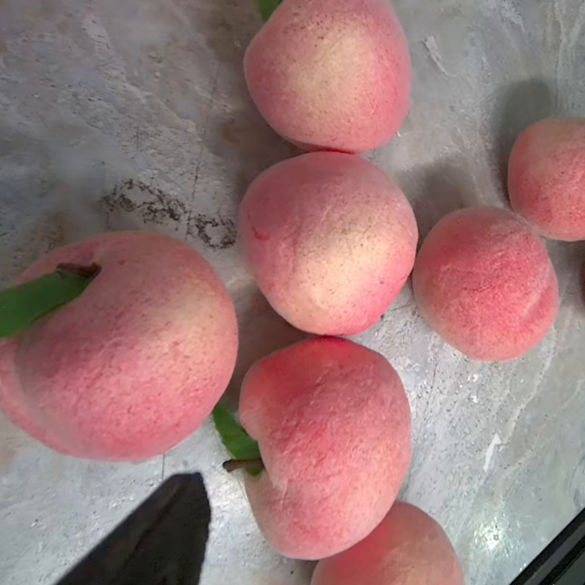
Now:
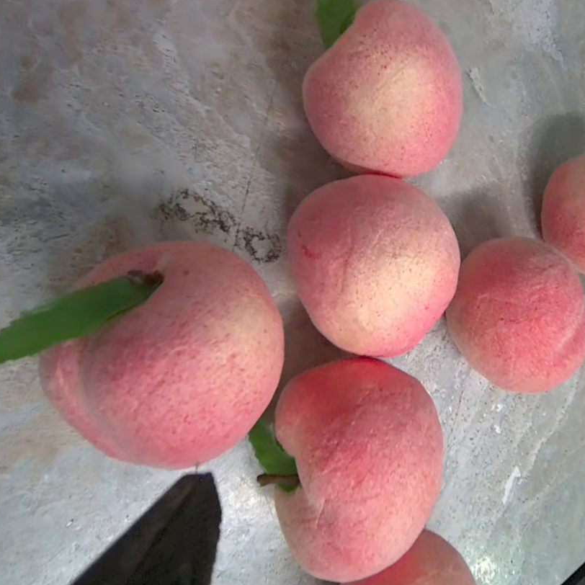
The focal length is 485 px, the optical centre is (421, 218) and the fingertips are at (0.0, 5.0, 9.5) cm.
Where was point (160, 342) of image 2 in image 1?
[95, 335]
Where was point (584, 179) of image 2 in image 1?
[546, 143]
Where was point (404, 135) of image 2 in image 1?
[348, 108]
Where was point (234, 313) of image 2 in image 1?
[175, 300]
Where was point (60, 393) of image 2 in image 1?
out of view
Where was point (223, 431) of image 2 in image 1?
[173, 420]
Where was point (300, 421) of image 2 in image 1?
[260, 405]
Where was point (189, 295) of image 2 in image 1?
[125, 285]
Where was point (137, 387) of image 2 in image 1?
[73, 381]
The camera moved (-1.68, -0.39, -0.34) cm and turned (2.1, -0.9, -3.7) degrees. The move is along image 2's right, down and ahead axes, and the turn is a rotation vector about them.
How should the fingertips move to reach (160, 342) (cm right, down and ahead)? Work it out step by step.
Match in image 1: (95, 335)
Lens distortion: small
Without the rotation = (95, 335) rotated by (-2.1, 0.9, 3.7) degrees = (96, 332)
Shift in x = 96 - 160 = -64 px
Pixels from centre = 96 - 421 = -325 px
Depth = (focal length * move right - pixels from centre * move ahead) / shift = (485 * (-1.68) - (-325) * (-0.34)) / (-64) = (-814.8 - 110.5) / (-64) = -925.3 / (-64) = 14.5 cm
Right of the camera: about -7.8 cm
Down from the camera: about 3.5 cm
From the fingertips = (right, down, depth) - fingertips = (-7.8, 3.5, 14.5) - (0.0, 5.0, 9.5) = (-7.8, -1.5, 5.0) cm
Between the fingers? no
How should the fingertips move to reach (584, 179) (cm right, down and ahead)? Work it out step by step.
Match in image 1: (546, 143)
Lens distortion: small
Without the rotation = (546, 143) rotated by (-2.1, 0.9, 3.7) degrees = (558, 169)
Shift in x = 558 - 584 = -26 px
Pixels from centre = 558 - 421 = 137 px
Depth = (focal length * move right - pixels from centre * move ahead) / shift = (485 * (-1.68) - 137 * (-0.34)) / (-26) = (-814.8 - (-46.58)) / (-26) = -768.22 / (-26) = 29.5 cm
Right of the camera: about 9.9 cm
Down from the camera: about -2.2 cm
From the fingertips = (right, down, depth) - fingertips = (9.9, -2.2, 29.5) - (0.0, 5.0, 9.5) = (9.9, -7.2, 20.0) cm
Between the fingers? no
